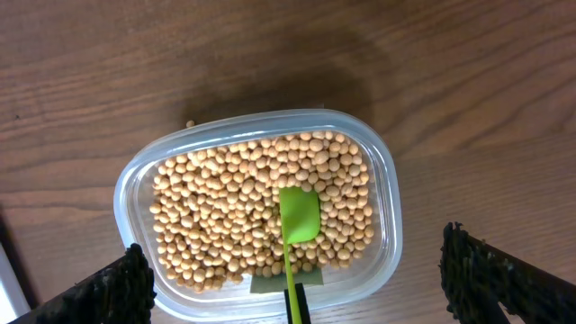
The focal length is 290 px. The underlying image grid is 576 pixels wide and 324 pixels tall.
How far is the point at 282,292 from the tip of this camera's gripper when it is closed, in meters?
0.11

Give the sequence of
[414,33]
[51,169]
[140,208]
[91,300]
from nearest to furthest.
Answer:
[91,300]
[140,208]
[414,33]
[51,169]

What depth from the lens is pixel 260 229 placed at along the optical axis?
18.8 centimetres

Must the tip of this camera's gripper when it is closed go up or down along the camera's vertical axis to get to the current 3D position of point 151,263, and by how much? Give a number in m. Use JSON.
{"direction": "down", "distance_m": 0.029}

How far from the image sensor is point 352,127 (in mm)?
153

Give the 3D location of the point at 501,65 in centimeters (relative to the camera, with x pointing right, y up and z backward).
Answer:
(15.6, 6.9, -20.8)

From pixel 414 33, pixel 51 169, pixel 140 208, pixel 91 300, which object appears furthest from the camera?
pixel 51 169

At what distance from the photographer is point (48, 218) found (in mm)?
248

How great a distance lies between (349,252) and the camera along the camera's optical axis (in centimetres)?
18.7

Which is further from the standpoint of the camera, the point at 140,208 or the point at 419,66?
the point at 419,66

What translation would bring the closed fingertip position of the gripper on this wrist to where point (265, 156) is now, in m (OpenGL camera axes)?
(-0.012, 0.037, -0.075)

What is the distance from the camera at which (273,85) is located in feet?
0.71

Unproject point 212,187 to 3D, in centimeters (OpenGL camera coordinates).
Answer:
(-4.4, -1.7, -17.8)

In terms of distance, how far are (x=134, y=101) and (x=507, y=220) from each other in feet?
1.02

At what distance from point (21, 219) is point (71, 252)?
50 mm

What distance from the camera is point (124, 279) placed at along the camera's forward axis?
85 mm

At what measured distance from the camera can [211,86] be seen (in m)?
0.22

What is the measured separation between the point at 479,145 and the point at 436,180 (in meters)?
0.04

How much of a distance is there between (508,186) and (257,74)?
0.21m

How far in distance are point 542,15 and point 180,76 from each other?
25.9 centimetres

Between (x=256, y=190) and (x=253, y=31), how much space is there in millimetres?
114

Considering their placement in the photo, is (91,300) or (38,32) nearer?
(91,300)

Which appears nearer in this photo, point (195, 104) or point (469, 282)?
point (469, 282)

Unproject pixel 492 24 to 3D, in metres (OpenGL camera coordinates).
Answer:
(0.145, 0.095, -0.202)

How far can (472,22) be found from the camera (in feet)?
0.66

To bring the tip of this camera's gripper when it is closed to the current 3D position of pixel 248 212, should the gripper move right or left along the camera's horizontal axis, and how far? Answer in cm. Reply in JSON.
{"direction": "left", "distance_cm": 2.3}

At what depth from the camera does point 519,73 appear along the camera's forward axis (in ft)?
0.69
